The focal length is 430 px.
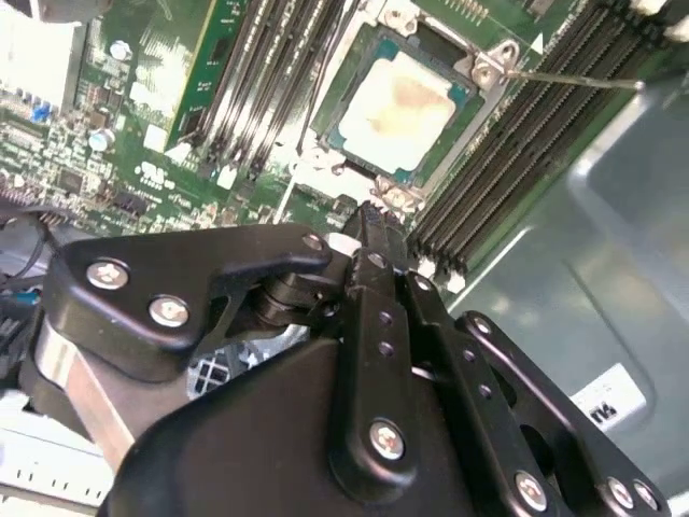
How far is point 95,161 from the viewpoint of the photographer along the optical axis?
217 mm

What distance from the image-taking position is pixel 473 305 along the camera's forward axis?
24.4 cm

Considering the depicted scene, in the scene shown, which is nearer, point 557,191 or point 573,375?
point 573,375

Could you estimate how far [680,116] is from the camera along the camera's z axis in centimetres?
17.4

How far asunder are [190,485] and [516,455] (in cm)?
5.2

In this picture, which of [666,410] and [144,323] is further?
[666,410]

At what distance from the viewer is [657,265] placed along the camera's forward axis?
0.506 feet

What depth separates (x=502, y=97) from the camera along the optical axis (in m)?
0.20

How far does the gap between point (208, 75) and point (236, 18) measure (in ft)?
0.08

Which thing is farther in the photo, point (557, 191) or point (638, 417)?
point (557, 191)

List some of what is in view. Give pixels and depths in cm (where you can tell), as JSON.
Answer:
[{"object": "thin wire lever", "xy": [571, 79]}, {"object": "cpu", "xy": [404, 99], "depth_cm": 19.0}]

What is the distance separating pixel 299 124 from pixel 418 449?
0.558 feet

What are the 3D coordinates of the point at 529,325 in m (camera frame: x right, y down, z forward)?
(0.087, 0.032, 0.198)

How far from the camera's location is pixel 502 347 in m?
0.11

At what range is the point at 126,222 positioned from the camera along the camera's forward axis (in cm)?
23.9

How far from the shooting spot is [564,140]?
0.675 feet

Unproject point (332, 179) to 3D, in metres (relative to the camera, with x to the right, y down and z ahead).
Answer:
(-0.005, -0.039, 0.214)

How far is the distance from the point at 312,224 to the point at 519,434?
0.17m
